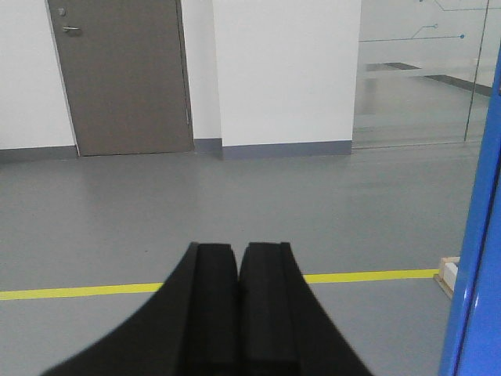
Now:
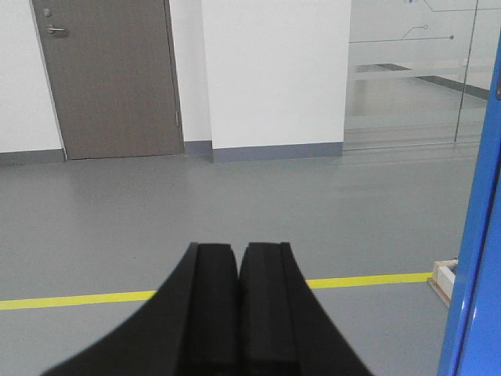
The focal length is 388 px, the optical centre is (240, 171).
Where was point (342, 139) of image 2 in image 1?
[351, 138]
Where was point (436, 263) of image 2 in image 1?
[443, 260]
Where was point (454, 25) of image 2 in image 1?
[464, 24]
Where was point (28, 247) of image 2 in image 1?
[42, 239]
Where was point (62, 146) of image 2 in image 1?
[75, 143]
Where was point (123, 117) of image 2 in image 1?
[134, 115]
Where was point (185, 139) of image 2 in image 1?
[195, 137]
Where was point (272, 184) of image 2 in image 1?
[280, 181]
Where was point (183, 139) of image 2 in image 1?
[193, 137]
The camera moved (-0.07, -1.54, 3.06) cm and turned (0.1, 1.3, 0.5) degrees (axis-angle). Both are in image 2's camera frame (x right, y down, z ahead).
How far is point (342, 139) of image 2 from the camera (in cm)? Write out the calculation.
Same point in image 1: (351, 138)
Lens distortion: small
Corrected for the turn = (351, 138) rotated by (-0.1, -1.3, -0.5) degrees = (341, 138)
Disparity in x = 341 − 342 = -1 px, too small to triangulate
Depth by eye ≈ 277.8 cm
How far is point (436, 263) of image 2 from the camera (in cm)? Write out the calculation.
Same point in image 1: (443, 260)
Lens distortion: small
Corrected for the turn = (443, 260) rotated by (-0.1, -1.3, -0.5) degrees = (433, 258)
Disparity in y = 258 − 263 = -5 px, too small to triangulate
Depth by eye ≈ 144.7 cm
